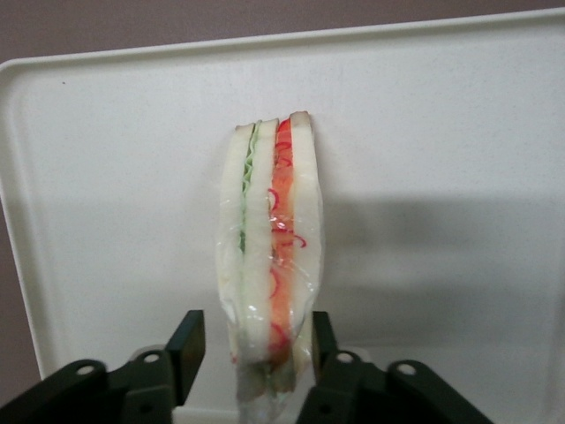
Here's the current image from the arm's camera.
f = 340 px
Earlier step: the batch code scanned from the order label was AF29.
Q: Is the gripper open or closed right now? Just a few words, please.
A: Open, fingers apart
Q: Assess if the tray at column 441, row 177 is at a larger distance from the camera than point column 87, row 204. Return a boolean.
A: False
Q: The sandwich at column 269, row 239 to the tray at column 441, row 177, how far?
A: Approximately 12.3 cm
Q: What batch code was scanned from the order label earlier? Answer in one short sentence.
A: The scanned batch code was AF29.
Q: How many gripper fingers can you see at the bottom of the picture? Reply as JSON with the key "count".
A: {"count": 2}
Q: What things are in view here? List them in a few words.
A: Wrapped sandwich, white tray, black gripper fingers
Q: Tell me which of point column 534, row 245 and point column 236, row 172 sits nearer to the lens.
A: Point column 236, row 172
Q: How much more depth does point column 23, row 119 have than the sandwich at column 269, row 239?
A: Approximately 9.3 cm
